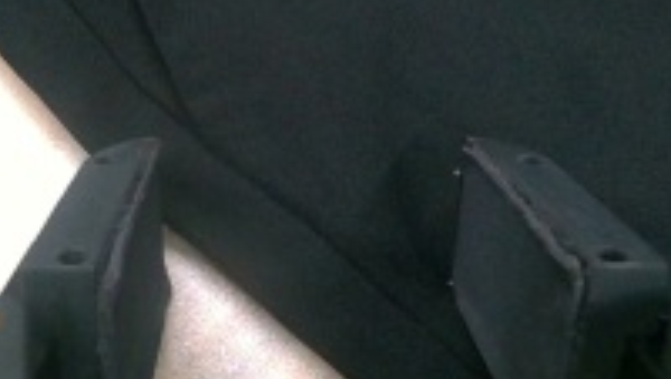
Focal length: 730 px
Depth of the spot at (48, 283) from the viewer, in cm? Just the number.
7.2
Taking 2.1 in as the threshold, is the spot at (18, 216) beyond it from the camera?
Yes.
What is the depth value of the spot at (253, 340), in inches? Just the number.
5.0
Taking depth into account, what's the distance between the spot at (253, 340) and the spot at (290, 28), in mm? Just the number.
74
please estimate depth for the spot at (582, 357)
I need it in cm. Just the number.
8.0
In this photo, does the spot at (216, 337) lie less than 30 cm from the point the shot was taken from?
Yes.
